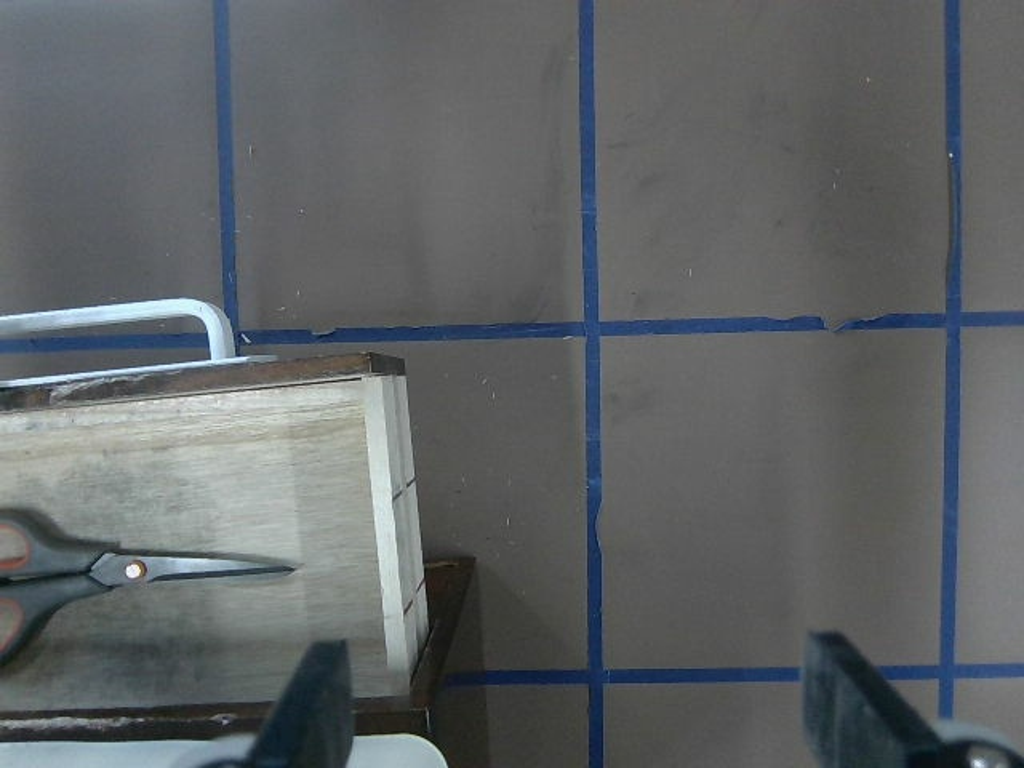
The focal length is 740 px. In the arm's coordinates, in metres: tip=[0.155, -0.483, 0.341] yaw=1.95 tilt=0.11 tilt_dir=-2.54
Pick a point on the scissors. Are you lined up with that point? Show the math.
Scissors: pixel (52, 568)
Spot straight below the gripper: (551, 474)
Gap right in the picture ≈ -0.261 m
Gap up in the picture ≈ -0.028 m
Picture right, in the arm's axes = (cos(yaw), sin(yaw)) = (cos(1.95), sin(1.95)) = (-0.370, 0.929)
Picture up, in the arm's axes = (-sin(yaw), cos(yaw)) = (-0.929, -0.370)
Move = gap right × picture right + gap up × picture up = -0.261 × (-0.370, 0.929) + (-0.028) × (-0.929, -0.370) = (0.123, -0.232) m
New position = tip + move = (0.155, -0.483) + (0.123, -0.232) = (0.278, -0.715) m
Length of the move = √(0.123² + (-0.232)²) = 0.263 m
Lined up (within 0.02 m)? 0.263 ≥ 0.02, so no
